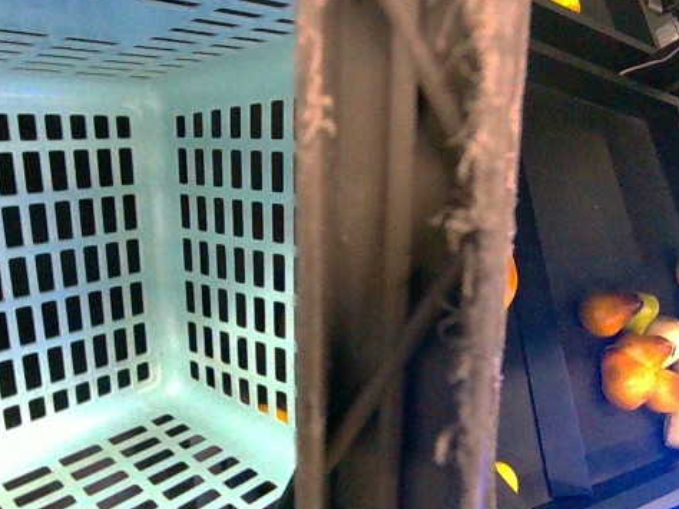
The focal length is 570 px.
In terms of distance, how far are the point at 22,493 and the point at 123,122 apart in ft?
0.68

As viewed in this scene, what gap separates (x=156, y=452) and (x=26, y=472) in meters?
0.07

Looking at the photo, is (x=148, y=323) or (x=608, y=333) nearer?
(x=148, y=323)

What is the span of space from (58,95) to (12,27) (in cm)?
10.1

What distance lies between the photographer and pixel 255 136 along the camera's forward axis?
28.4 centimetres

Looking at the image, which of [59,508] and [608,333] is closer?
[59,508]

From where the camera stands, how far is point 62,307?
316 millimetres

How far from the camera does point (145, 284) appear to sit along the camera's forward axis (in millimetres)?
349

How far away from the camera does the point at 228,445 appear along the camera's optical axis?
0.32 metres

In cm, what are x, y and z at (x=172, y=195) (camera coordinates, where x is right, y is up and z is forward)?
(-10.0, 3.5, 33.8)

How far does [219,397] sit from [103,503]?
0.09m

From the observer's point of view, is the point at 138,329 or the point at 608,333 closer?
the point at 138,329

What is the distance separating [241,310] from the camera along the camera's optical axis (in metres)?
0.32

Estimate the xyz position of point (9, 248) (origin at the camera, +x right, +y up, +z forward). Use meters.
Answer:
(-0.174, 0.003, 0.292)

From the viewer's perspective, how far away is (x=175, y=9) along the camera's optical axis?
19.3 centimetres

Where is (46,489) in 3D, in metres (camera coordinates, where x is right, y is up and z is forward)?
(-0.153, -0.123, 0.286)

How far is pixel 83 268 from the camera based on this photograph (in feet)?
1.05

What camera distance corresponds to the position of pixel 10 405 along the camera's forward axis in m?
0.30

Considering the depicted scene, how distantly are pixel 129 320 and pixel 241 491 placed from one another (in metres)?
0.13

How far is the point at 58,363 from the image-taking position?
318 mm

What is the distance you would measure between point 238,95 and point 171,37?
5.7 cm
